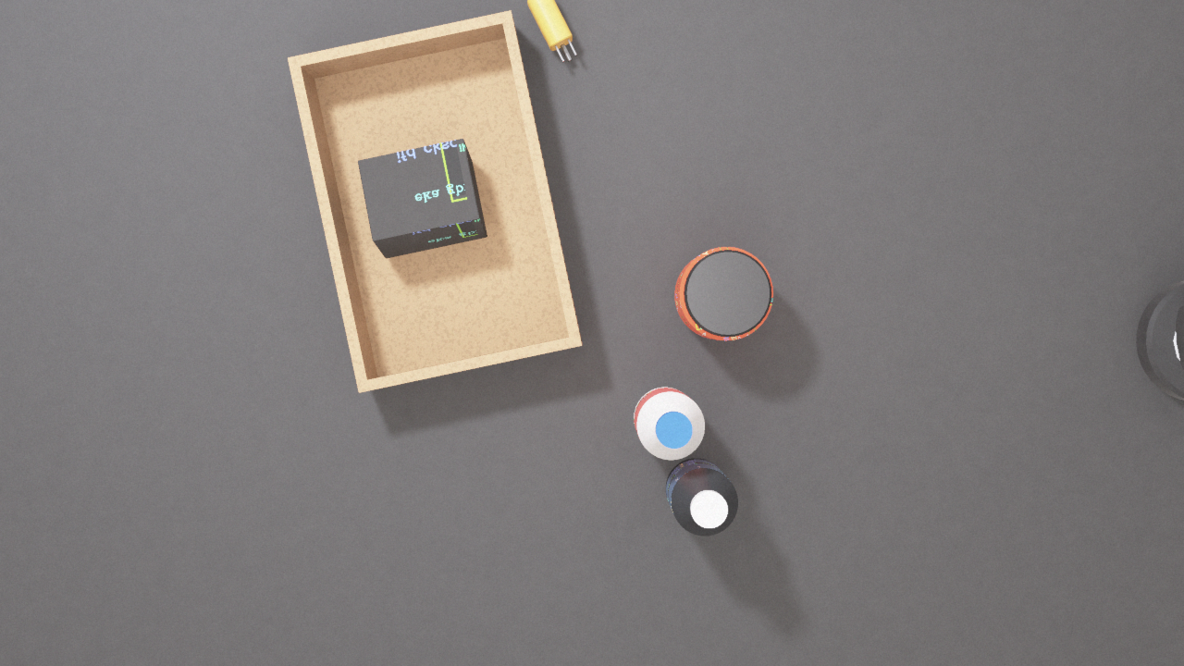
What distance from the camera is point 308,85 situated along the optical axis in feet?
4.76

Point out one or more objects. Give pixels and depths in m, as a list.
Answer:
- box (422, 198): 1.425 m

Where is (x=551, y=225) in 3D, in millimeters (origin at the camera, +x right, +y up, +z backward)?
(-35, 94, -1429)

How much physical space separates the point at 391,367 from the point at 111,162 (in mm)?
320

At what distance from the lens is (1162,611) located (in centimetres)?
150.6

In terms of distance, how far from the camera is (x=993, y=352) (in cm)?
150.4

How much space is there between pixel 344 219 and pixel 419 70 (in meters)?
0.15

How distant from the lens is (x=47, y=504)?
1.50 m

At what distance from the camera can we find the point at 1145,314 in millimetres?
1491

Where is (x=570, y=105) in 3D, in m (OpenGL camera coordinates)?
(-0.020, 0.209, -1.503)

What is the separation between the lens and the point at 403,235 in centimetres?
142.2

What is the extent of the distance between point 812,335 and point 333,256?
0.44 metres

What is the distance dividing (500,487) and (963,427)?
0.43 metres

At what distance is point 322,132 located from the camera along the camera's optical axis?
147.7 cm

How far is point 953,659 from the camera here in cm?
150.6
